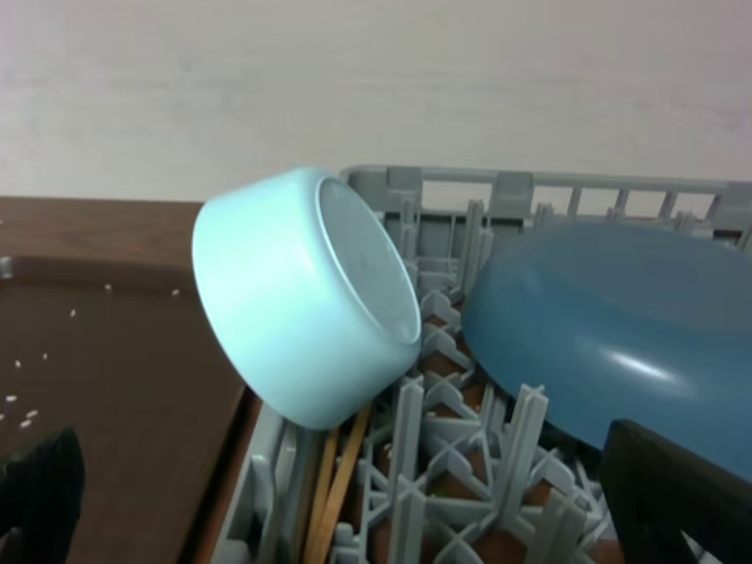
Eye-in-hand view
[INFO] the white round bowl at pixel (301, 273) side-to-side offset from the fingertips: Left: 0.6 inches.
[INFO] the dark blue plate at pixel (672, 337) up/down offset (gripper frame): Down: 1.9 inches.
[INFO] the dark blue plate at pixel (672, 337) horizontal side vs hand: Right.
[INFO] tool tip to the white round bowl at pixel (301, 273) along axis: 3.9 inches.
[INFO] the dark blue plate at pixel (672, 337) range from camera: 9.0 inches.
